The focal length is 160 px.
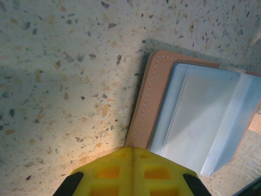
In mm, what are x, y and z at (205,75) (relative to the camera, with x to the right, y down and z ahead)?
(45, -13, 94)

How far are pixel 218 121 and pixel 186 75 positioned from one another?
0.059 metres

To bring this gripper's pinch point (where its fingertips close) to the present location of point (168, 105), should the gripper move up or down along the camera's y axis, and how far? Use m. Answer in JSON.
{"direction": "up", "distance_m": 0.030}

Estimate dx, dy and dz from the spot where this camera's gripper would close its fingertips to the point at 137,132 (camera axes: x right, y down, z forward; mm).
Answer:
(3, -15, -5)

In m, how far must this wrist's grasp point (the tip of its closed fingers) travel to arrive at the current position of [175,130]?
0.031

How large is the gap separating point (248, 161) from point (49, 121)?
30.8 cm

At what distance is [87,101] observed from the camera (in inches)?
2.77

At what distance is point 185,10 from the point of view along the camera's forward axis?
81 mm

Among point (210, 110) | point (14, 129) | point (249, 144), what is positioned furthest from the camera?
point (249, 144)

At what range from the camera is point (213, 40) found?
101 mm

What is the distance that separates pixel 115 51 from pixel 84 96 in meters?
0.024

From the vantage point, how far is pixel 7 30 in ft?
0.158

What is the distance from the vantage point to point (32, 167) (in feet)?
0.223

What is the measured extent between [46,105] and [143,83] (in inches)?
1.76

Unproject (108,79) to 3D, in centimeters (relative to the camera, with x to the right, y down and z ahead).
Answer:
(-1.0, -0.8, 7.2)

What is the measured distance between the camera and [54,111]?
6.5 centimetres

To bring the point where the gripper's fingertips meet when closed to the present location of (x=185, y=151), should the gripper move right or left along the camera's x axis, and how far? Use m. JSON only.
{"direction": "right", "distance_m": 0.038}

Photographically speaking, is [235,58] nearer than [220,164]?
Yes

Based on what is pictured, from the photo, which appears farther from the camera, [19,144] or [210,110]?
[210,110]

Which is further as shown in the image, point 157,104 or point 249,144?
point 249,144

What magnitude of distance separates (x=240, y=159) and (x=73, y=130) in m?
0.255

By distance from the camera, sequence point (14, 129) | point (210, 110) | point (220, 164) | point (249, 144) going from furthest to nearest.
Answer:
point (249, 144) → point (220, 164) → point (210, 110) → point (14, 129)

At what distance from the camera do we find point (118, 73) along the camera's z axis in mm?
74

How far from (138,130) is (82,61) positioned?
0.155 feet

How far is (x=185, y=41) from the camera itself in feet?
0.291

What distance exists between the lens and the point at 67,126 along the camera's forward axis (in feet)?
0.229

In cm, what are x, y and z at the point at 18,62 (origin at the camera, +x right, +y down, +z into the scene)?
(-3.7, -1.2, 5.2)
